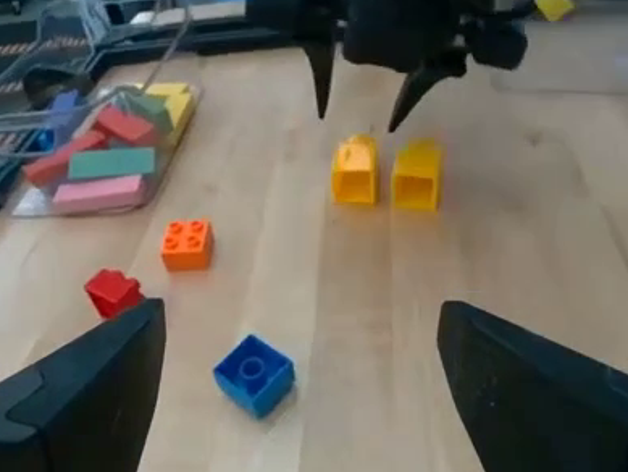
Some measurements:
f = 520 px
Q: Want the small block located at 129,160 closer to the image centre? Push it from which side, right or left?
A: left
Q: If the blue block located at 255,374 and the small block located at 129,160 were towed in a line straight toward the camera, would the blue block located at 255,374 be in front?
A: yes
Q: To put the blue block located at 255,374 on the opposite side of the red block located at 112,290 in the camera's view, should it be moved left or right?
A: left
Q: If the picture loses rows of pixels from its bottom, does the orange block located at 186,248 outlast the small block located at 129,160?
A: no
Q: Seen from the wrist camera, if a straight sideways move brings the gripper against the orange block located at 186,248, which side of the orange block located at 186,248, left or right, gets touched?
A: right
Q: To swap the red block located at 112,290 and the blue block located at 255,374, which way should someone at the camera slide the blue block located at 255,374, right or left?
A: left
